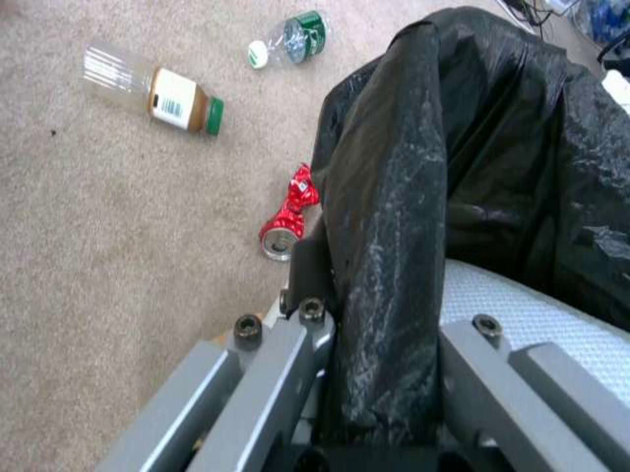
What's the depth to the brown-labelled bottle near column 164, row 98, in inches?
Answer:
about 16.1 inches
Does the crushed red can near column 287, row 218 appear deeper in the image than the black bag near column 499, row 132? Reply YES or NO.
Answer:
YES
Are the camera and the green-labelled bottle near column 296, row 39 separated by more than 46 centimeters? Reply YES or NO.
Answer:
YES
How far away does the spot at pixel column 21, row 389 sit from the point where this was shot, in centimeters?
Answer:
about 29.0 centimeters
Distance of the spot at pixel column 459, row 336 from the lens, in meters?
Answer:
about 0.088 meters
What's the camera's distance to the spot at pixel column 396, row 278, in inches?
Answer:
about 3.7 inches
